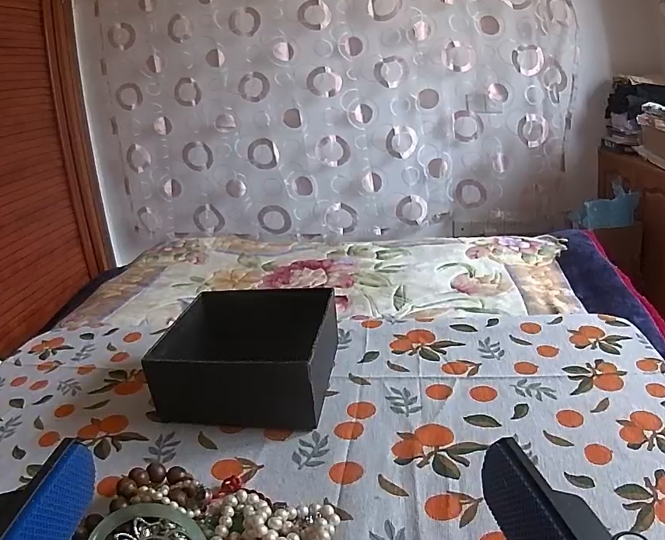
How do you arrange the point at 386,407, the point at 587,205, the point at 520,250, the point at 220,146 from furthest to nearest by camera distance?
1. the point at 220,146
2. the point at 587,205
3. the point at 520,250
4. the point at 386,407

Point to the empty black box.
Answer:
(245, 359)

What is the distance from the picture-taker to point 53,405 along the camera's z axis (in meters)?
0.371

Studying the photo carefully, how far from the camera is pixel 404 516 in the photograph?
24.6 centimetres

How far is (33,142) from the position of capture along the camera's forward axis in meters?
1.125

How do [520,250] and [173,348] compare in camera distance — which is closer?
[173,348]

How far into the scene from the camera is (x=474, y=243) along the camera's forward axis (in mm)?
1439

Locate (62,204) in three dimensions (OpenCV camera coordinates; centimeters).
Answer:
(-80.3, -21.3, 127.0)

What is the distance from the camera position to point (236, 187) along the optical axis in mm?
2283

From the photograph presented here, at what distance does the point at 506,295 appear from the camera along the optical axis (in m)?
1.123

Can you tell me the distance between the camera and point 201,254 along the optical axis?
4.941ft

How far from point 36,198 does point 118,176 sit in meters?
1.217

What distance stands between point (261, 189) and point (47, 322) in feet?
4.316

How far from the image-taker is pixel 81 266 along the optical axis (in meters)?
1.361

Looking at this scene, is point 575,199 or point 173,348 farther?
point 575,199

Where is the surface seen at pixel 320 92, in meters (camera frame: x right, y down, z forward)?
(-0.042, -0.814, 2.092)

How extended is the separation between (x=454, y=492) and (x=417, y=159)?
2038 millimetres

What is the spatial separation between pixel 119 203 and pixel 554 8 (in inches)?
93.92
